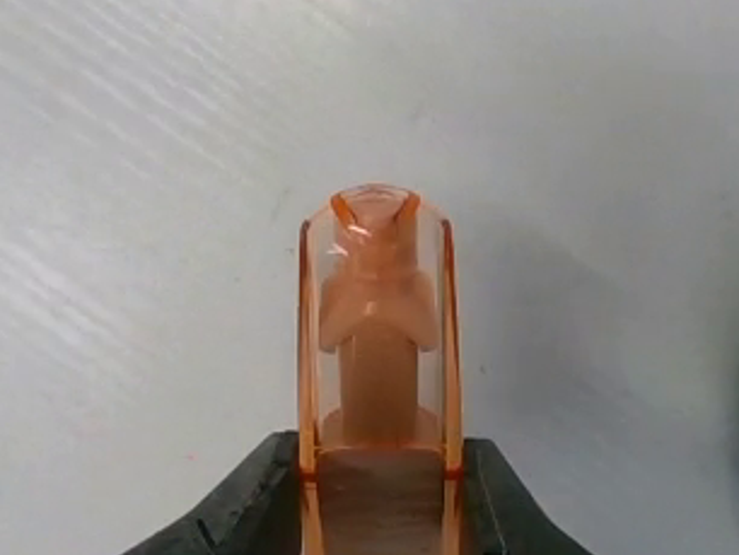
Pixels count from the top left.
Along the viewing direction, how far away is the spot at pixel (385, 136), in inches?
8.0 in
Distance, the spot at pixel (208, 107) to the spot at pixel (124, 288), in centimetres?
4.5 cm
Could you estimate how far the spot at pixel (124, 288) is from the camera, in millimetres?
215 mm
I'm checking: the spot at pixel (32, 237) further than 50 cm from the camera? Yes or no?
no
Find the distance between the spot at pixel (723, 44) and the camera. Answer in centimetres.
19.5 cm
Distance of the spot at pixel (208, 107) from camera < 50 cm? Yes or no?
yes
